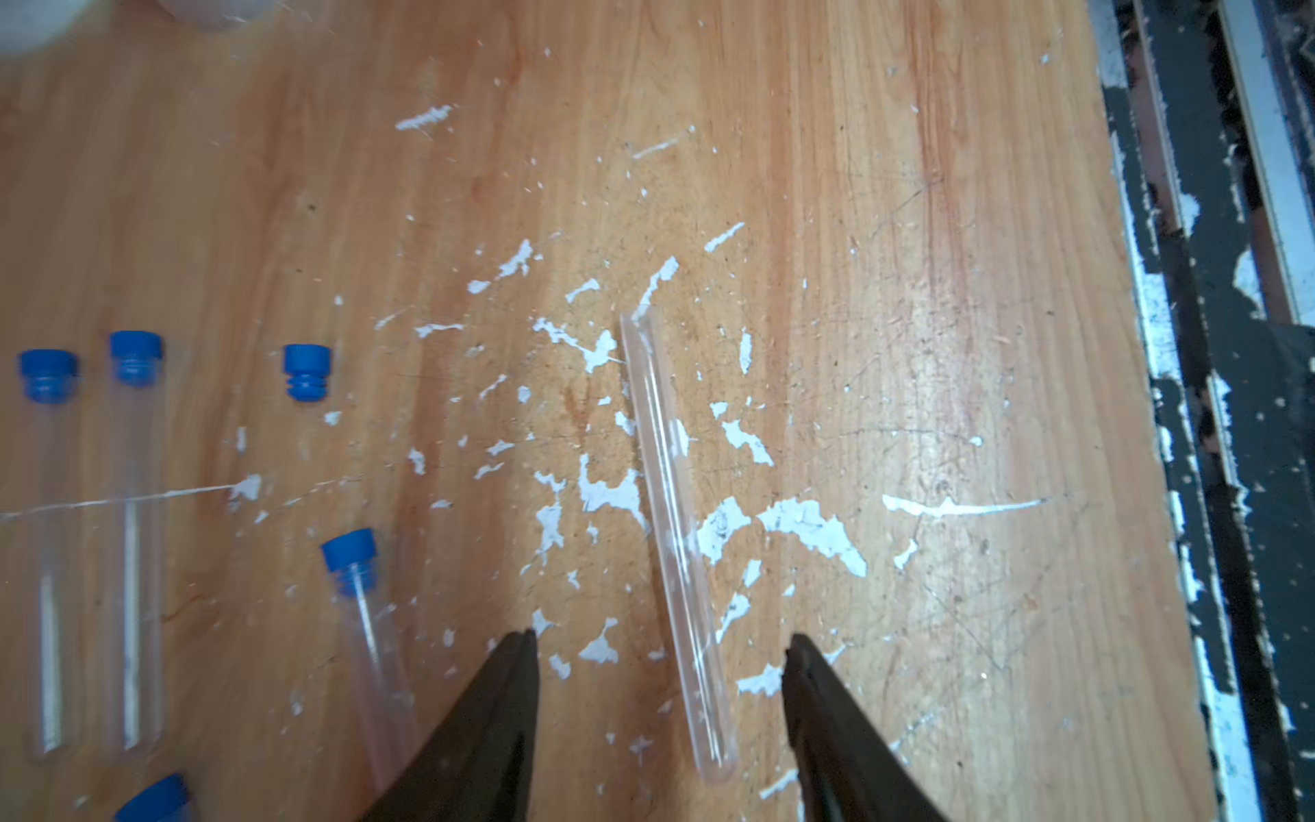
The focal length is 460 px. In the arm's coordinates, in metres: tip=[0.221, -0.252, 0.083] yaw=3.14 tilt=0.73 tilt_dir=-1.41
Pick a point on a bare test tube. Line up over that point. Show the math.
Bare test tube: pixel (676, 548)
Spot straight below the gripper: (695, 602)
Offset right in the image ≈ -0.007 m
Offset up in the image ≈ 0.017 m
Image right, in the arm's axes = (cos(yaw), sin(yaw)) = (cos(3.14), sin(3.14)) = (-1.000, 0.002)
Image up, in the arm's axes = (-sin(yaw), cos(yaw)) = (-0.002, -1.000)
Move = offset right × image right + offset up × image up = -0.007 × (-1.000, 0.002) + 0.017 × (-0.002, -1.000) = (0.007, -0.017) m
Target = tip + move = (0.221, -0.252) + (0.007, -0.017) = (0.228, -0.269) m
Length of the move = √(0.007² + (-0.017)²) = 0.018 m
Lined up before the move (within 0.02 m)? 0.018 < 0.02, so yes
